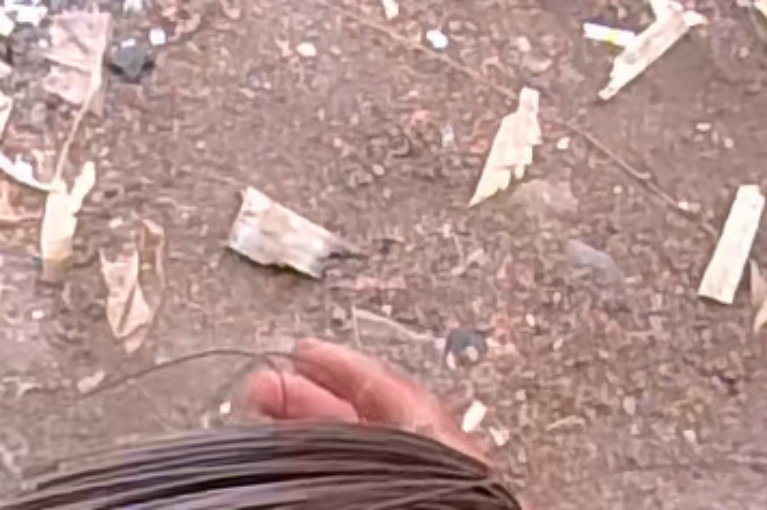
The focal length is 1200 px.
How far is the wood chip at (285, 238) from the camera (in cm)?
70.8
